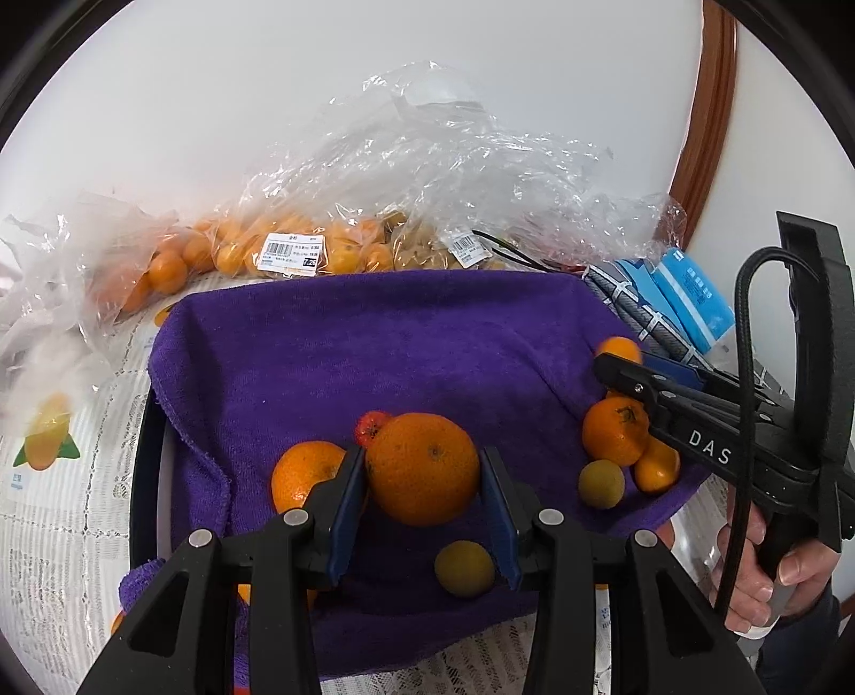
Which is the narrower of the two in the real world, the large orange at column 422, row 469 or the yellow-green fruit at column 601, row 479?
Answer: yellow-green fruit
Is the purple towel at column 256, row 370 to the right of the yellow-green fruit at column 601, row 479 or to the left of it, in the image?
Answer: left
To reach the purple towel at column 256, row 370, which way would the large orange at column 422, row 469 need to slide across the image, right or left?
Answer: left
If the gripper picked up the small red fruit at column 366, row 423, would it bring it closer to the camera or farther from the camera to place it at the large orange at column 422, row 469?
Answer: closer
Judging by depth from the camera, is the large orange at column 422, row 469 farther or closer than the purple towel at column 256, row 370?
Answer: closer
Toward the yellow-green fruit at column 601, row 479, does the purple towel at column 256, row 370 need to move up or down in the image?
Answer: down
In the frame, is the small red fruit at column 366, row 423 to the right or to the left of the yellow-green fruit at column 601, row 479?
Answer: left
